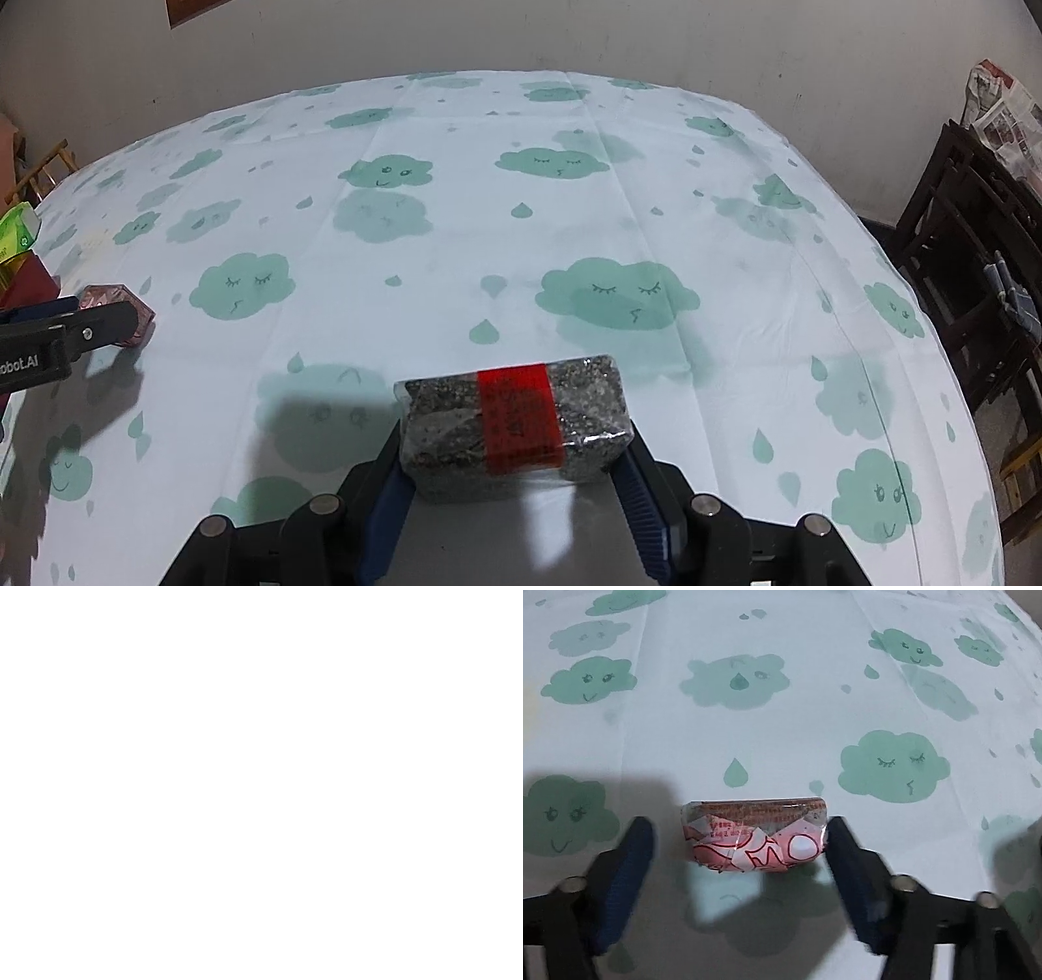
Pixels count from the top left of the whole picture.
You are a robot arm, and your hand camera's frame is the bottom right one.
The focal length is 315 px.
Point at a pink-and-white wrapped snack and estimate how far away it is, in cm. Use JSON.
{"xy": [755, 836], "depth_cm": 10.3}
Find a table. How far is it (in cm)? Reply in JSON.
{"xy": [793, 608], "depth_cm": 23.8}
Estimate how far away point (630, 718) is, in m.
0.17
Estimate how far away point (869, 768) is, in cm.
15.7
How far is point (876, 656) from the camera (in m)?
0.21
